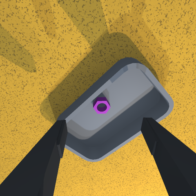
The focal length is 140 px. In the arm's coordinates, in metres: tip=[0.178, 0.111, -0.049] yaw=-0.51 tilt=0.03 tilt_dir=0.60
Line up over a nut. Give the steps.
Nut: at (101, 109)
Going straight down, the gripper lands at: (100, 100)
Offset right in the picture ≈ 0.001 m
Offset up in the picture ≈ -0.011 m
Picture right, in the arm's axes = (cos(yaw), sin(yaw)) = (cos(-0.51), sin(-0.51)) = (0.873, -0.488)
Picture up, in the arm's axes = (-sin(yaw), cos(yaw)) = (0.488, 0.873)
Move = offset right × picture right + offset up × picture up = 0.001 × (0.873, -0.488) + (-0.011) × (0.488, 0.873) = (-0.004, -0.010) m
New position = tip + move = (0.178, 0.111) + (-0.004, -0.010) = (0.174, 0.101) m
Length of the move = √((-0.004)² + (-0.010)²) = 0.011 m
Lined up before the move (within 0.02 m)? 0.011 < 0.02, so yes
